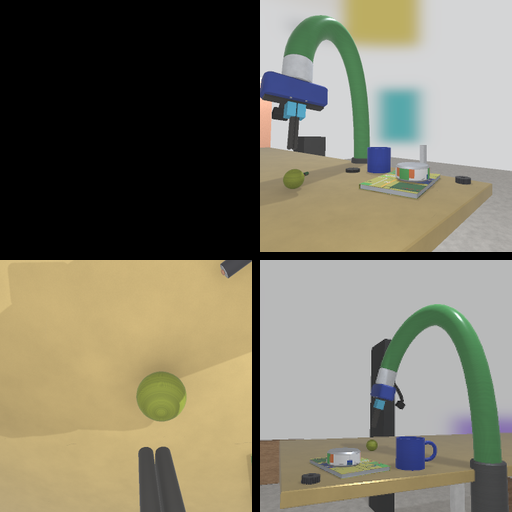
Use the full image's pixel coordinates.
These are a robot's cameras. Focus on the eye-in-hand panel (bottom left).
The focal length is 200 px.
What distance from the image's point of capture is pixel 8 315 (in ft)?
0.570

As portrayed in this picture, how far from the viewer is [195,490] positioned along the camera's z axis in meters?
0.283

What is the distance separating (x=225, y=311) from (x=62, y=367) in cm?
14.8

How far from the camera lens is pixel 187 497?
0.974 feet

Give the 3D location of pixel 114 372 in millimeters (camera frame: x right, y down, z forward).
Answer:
(-11, -12, 191)

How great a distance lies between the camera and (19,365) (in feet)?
0.661

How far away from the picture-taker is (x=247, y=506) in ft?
0.955

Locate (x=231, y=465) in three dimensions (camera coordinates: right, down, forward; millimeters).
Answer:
(131, 99, 244)

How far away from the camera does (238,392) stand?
0.605ft

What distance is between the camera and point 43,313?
0.552 feet

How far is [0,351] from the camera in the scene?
19.5 centimetres

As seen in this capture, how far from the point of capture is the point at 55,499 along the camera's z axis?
35.3cm

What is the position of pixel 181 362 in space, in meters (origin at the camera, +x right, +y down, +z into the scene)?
(0.049, -0.021, 0.176)
